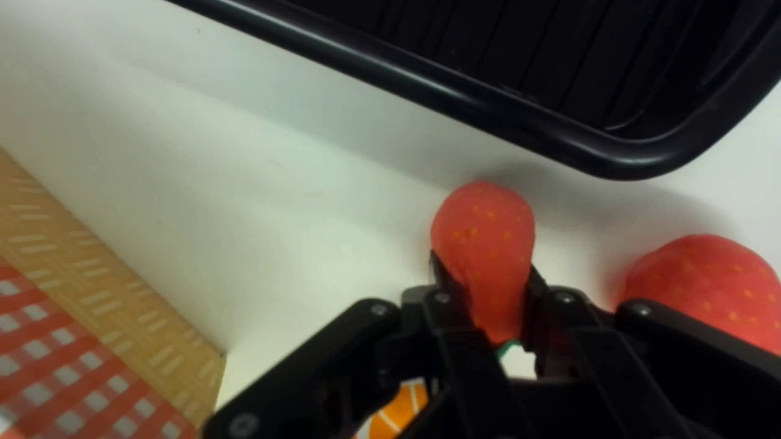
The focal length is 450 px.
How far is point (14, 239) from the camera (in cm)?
15.4
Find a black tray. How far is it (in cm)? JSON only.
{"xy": [421, 82], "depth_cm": 14.9}
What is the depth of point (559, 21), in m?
0.167
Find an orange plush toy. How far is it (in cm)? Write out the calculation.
Position in the image: (485, 214)
Edges: (437, 254), (529, 268)
Apparent span = √((529 - 437)² + (268 - 254)²) = 93 px
Actual span ≈ 3.1 cm
Depth = focal length · actual span / apparent span = 450 · 3.1 / 93 = 15.0 cm
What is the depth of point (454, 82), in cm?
14.7
